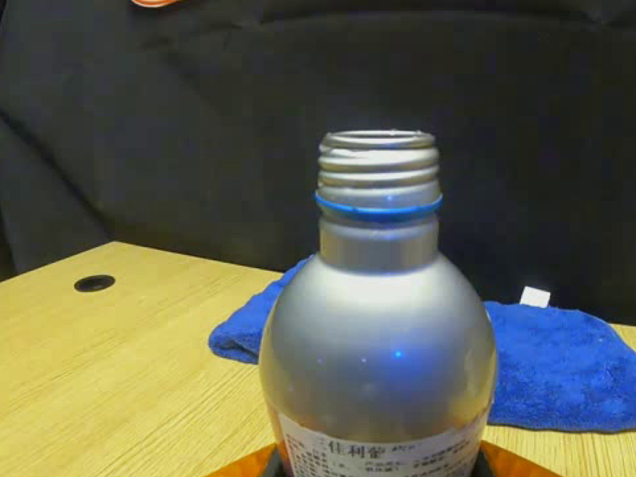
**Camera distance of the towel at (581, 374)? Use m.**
0.23m

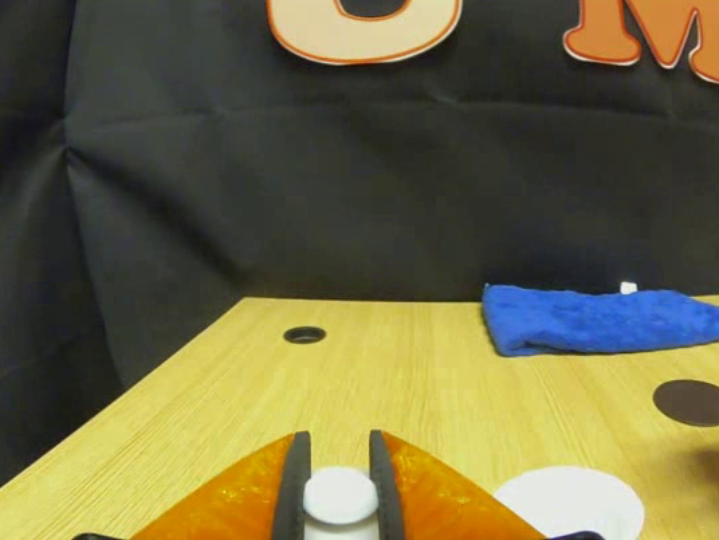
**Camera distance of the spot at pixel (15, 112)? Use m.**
0.42m

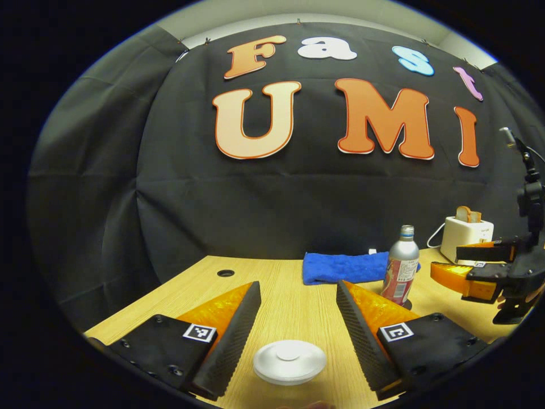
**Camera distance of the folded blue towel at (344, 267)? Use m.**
0.45m

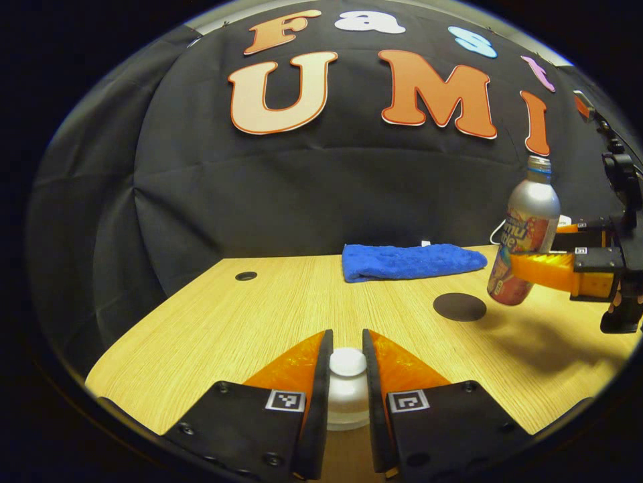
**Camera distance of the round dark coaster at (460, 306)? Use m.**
0.29m

